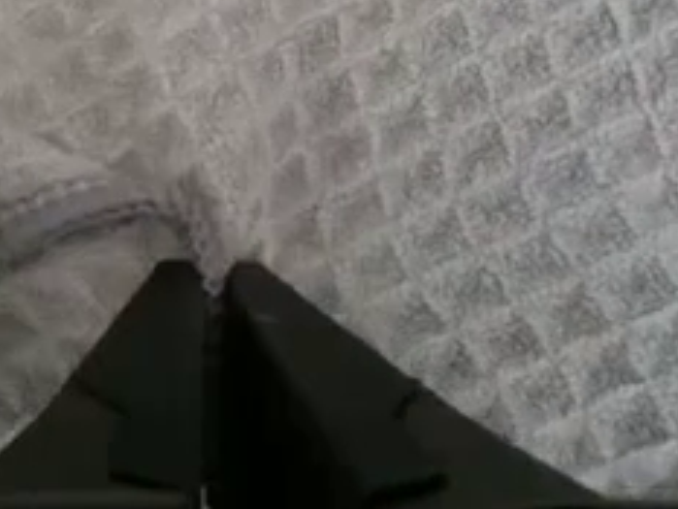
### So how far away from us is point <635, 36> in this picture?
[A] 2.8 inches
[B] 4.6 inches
B

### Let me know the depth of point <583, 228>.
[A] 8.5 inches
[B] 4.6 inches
B

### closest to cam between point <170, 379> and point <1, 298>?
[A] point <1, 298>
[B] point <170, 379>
B

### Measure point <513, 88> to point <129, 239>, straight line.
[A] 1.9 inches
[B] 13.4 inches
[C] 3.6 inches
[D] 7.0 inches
A

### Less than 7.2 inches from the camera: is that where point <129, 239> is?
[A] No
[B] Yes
B

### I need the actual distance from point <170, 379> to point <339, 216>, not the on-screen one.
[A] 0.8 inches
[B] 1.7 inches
B

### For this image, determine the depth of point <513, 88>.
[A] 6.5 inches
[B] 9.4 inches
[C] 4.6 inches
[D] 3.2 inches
C

